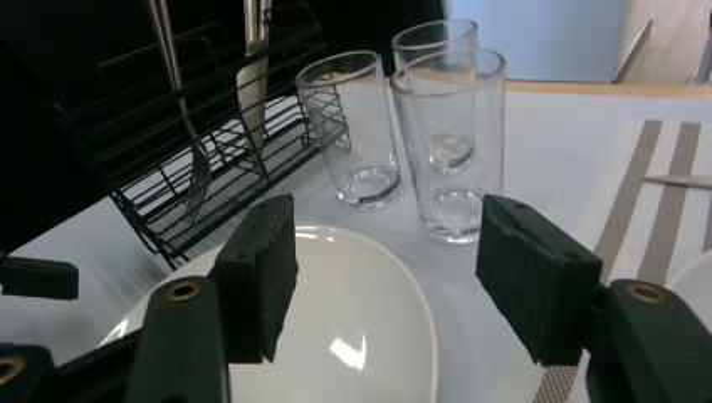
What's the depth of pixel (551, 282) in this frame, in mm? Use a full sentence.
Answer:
The distance from the camera to pixel (551, 282) is 70 mm.
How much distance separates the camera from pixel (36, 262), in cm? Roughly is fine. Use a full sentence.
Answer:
Measured from the camera, pixel (36, 262) is 23 cm away.
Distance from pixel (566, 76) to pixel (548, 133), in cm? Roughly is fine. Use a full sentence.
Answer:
The distance of pixel (548, 133) from pixel (566, 76) is about 157 cm.
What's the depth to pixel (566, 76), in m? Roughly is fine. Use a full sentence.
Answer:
The z-distance from the camera to pixel (566, 76) is 1.60 m.
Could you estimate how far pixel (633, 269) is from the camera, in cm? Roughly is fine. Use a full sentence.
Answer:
The z-distance from the camera to pixel (633, 269) is 20 cm.
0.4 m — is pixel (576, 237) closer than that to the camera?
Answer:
yes
